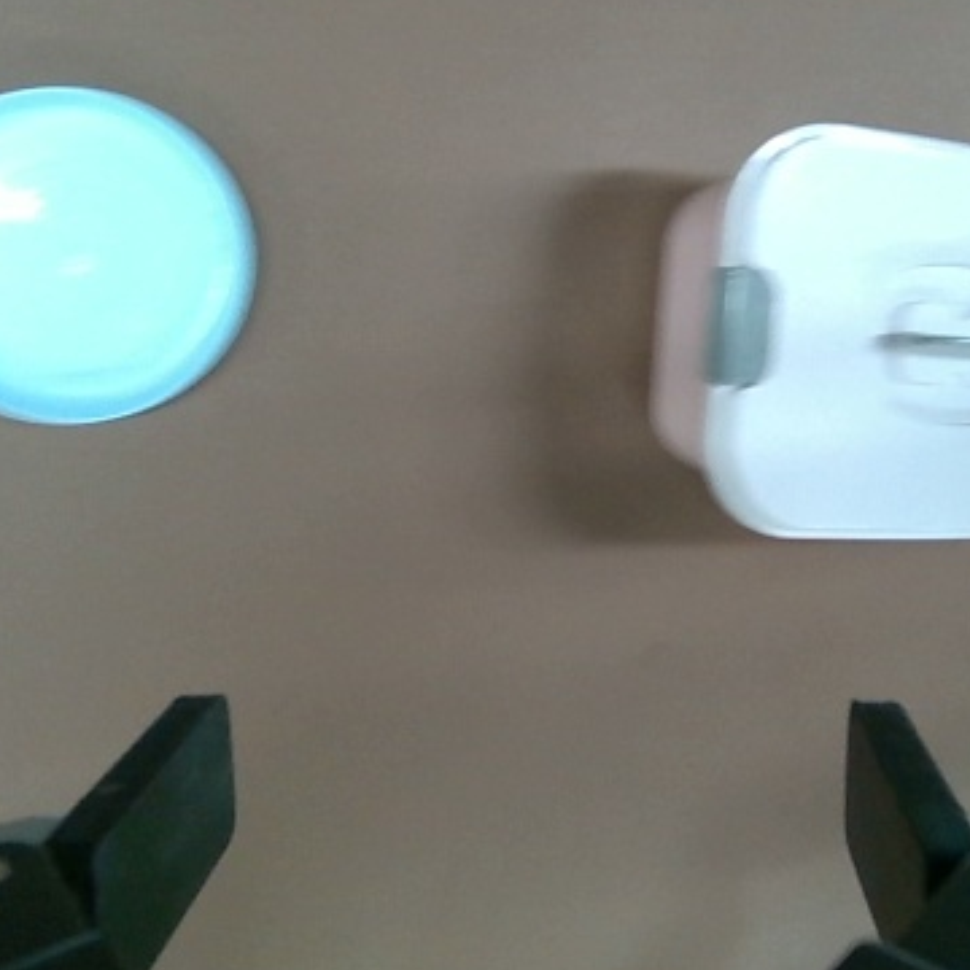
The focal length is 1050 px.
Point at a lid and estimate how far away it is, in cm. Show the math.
Pixel: (939, 351)
Edges: (928, 537), (955, 144)
Size in pixels = √((955 − 928)² + (537 − 144)²) = 394 px
Physical size ≈ 23.8 cm
Depth = focal length × physical size / size in pixels = 1050 × 23.8 / 394 = 63.4 cm
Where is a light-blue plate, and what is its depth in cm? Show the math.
Pixel: (60, 251)
Edges: (61, 87), (61, 421)
Size in pixels = 421 − 87 = 334 px
Physical size ≈ 18.5 cm
Depth = focal length × physical size / size in pixels = 1050 × 18.5 / 334 = 58.2 cm
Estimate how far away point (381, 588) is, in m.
0.671
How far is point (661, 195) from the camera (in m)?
0.721
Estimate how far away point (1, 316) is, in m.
0.577
